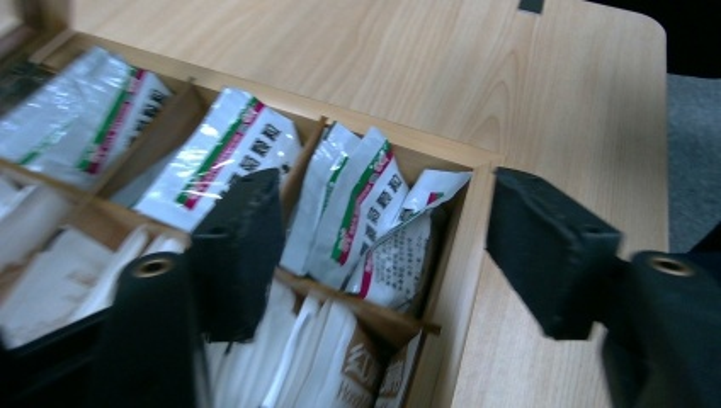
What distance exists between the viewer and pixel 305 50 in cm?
30.2

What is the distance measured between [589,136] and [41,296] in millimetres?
315

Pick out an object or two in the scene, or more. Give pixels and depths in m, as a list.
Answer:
- green-and-red striped sachets [361, 211]: 0.149 m

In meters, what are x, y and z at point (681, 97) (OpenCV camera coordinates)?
(1.020, -0.340, 1.166)

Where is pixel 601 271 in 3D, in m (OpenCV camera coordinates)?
(0.048, 0.013, 0.073)

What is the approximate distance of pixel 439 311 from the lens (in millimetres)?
122

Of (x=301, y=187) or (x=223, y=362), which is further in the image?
(x=301, y=187)

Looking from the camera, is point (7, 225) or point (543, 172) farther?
point (543, 172)

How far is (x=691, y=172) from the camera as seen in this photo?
1020mm

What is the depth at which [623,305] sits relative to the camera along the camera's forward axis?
0.068 meters

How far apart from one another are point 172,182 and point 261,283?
81mm

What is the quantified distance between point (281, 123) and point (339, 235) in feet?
0.205

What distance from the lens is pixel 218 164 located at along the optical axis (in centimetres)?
15.2

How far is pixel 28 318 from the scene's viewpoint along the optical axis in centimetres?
12.7

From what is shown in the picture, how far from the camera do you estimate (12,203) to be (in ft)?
0.470

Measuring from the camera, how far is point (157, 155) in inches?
6.59

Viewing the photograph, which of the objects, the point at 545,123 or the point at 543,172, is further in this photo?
the point at 545,123

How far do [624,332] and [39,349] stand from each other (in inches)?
4.01
